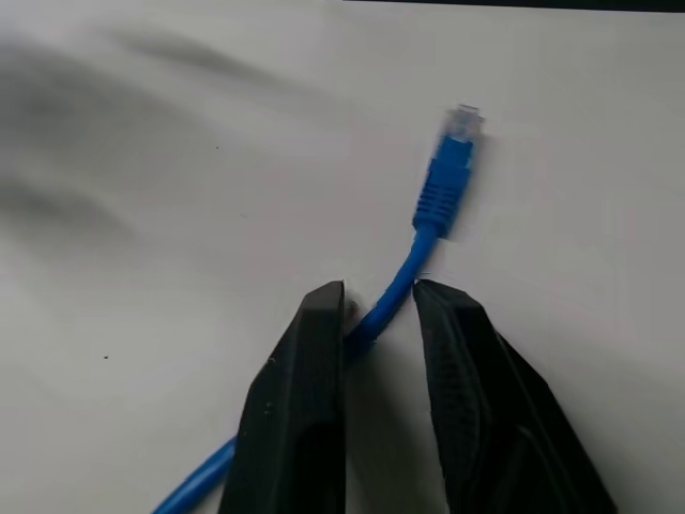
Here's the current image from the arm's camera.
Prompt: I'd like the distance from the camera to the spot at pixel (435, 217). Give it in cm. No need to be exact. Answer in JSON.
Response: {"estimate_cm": 11}

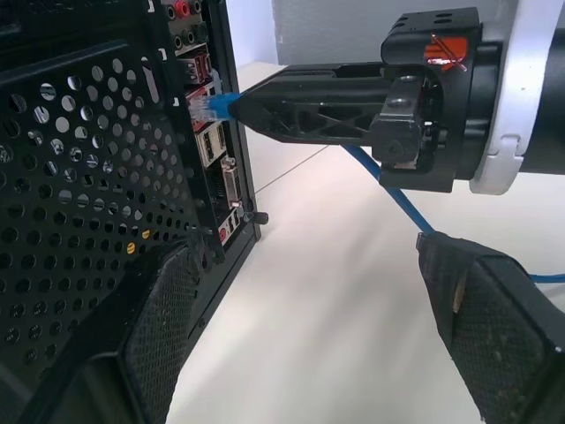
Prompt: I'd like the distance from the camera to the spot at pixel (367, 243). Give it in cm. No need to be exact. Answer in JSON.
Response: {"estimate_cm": 28}

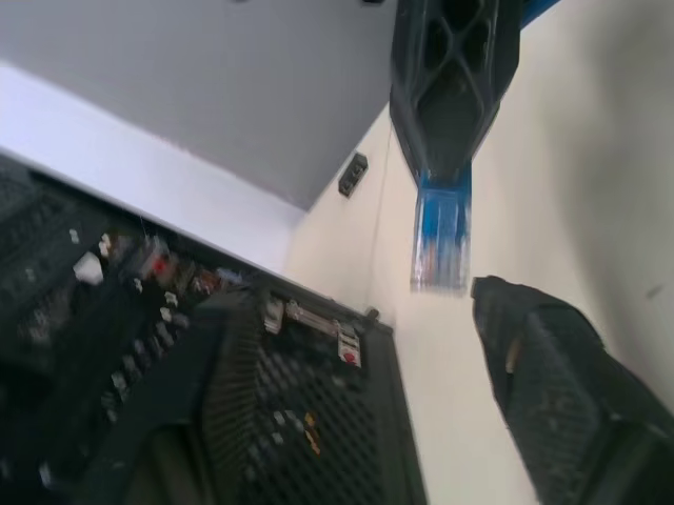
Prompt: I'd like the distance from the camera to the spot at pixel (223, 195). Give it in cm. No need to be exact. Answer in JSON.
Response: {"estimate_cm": 84}

